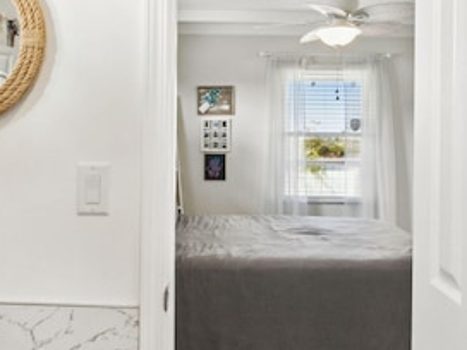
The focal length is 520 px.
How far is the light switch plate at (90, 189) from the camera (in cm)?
129.4
